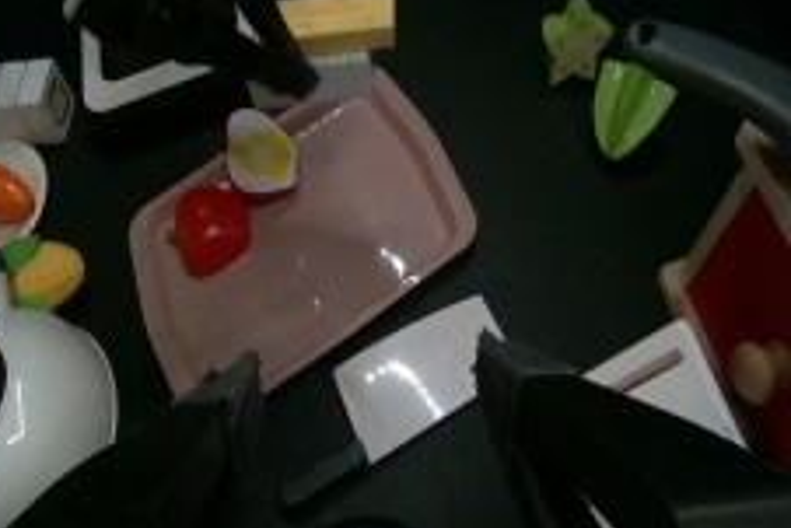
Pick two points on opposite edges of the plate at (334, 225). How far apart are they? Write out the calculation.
True span ≈ 22.7 cm
Opposite edges: (149, 336), (440, 143)
Span in the image = sqrt((440 - 149)^2 + (336 - 143)^2) = 349 px
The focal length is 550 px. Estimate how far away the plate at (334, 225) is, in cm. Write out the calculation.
Depth = focal length * true span / span in the image = 550 * 22.7 / 349 = 35.8 cm
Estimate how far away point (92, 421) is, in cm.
32.7
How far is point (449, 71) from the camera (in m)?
0.439
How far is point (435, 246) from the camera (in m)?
0.376
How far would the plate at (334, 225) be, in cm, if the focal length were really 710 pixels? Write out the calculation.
Depth = focal length * true span / span in the image = 710 * 22.7 / 349 = 46.2 cm
